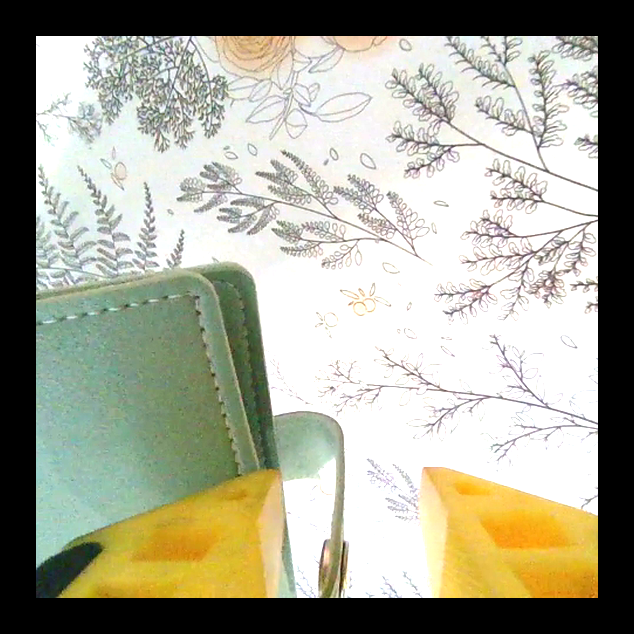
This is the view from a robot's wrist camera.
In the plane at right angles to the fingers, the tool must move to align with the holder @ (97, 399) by 4.1 cm left and 2.9 cm up.
